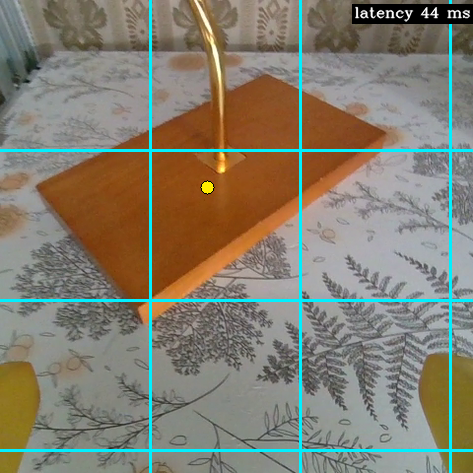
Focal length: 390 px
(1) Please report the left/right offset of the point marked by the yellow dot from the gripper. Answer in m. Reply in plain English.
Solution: Estimate: 0.010m to the left.
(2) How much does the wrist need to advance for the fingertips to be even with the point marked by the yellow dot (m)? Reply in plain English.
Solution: Approximately 0.160m.
